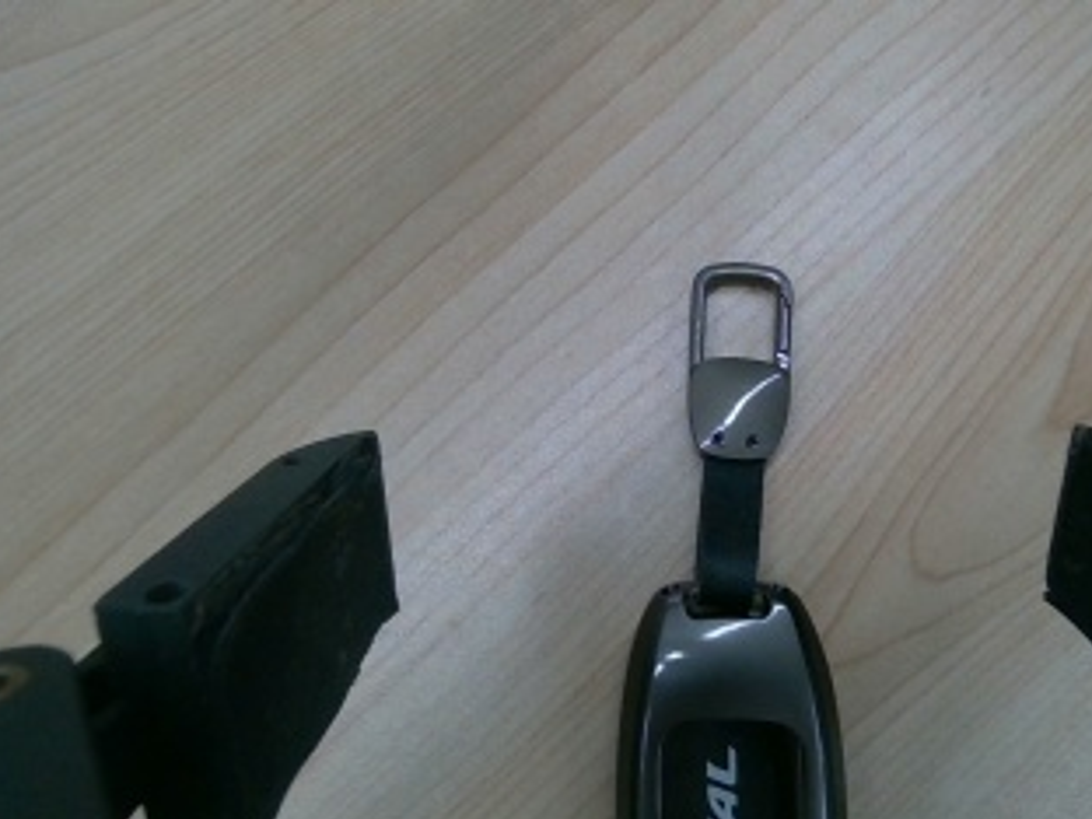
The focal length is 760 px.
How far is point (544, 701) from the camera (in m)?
0.153
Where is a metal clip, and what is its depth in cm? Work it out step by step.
Position in the image: (736, 386)
Edge pixels: (691, 360), (789, 360)
Size in the image = 789 − 691 = 98 px
Real size ≈ 2.0 cm
Depth = focal length × real size ÷ size in the image = 760 × 2.0 ÷ 98 = 15.5 cm
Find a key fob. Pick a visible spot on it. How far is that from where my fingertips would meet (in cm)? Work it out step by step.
Where the fingertips would meet: pixel (709, 463), depth ≈ 11.2 cm
Key fob: pixel (729, 740), depth ≈ 14.0 cm
Ahead = object depth − fingertip depth = 14.0 − 11.2 = 2.8 cm
Right of the fingertips ≈ 0.6 cm
Down from the fingertips ≈ 5.3 cm
Distance = √(ahead² + right² + down²) = √(2.8² + 0.6² + 5.3²) = 6.0 cm
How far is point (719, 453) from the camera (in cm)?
15.0
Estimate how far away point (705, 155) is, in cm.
17.0
